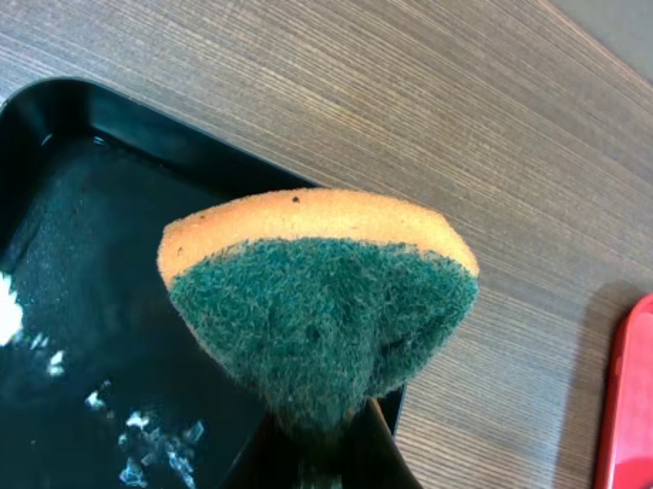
> Give me the range from the camera to the point at (302, 374). Tell me briefly.
That's 8 cm.
> What's the depth of the point at (579, 33) in this frame? Tell me briefly.
The depth is 36 cm.
> Straight-line distance, the point at (611, 195) to the point at (579, 33)? Tell me briefly.
Close to 13 cm.
> Relative to the camera, is the point at (528, 80) farther off than the point at (265, 253)? (Y/N)
Y
> How far is the point at (115, 439) from where the picture was taken? Tell me briefly.
19 cm, roughly.
> what is distance of the point at (611, 195) to the camera
Tell me briefly.
The point at (611, 195) sits about 35 cm away.
> Not the pixel distance, the real one: how far is the point at (265, 253) from the point at (528, 80)? Tell me briefly.
I get 32 cm.
